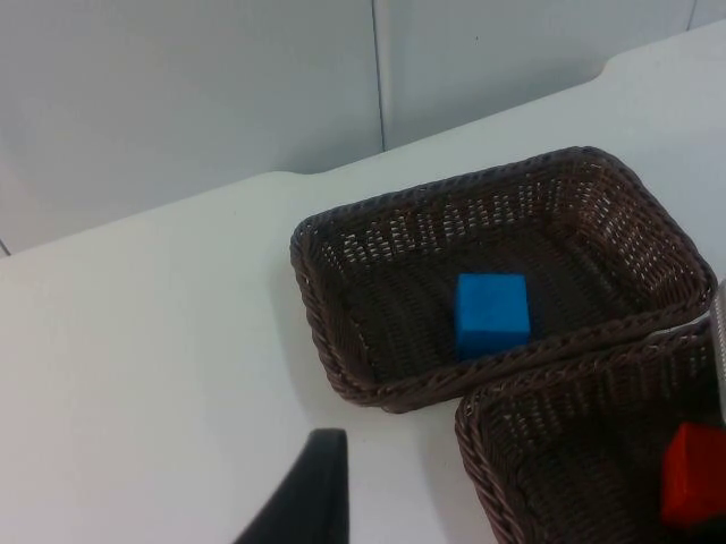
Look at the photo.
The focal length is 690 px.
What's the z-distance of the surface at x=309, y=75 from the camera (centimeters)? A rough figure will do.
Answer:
Somewhere near 67 cm.
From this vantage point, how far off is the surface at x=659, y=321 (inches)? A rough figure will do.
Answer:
19 in.
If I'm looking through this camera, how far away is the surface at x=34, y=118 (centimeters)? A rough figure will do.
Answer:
Looks like 59 cm.
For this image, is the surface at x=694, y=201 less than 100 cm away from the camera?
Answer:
Yes.
